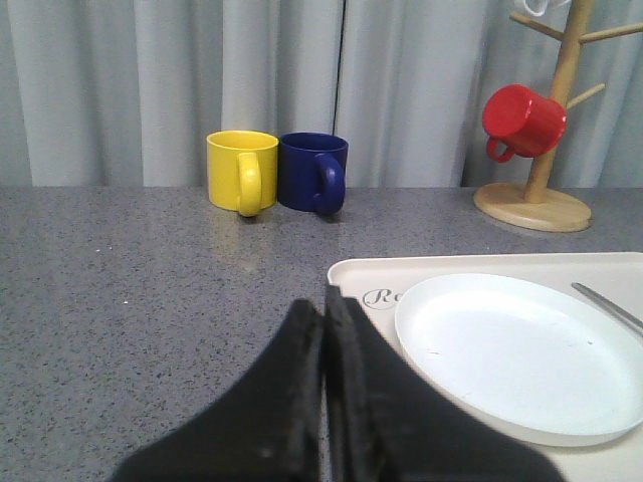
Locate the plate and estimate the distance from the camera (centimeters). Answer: (512, 351), 38.8 cm
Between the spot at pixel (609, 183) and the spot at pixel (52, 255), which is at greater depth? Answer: the spot at pixel (609, 183)
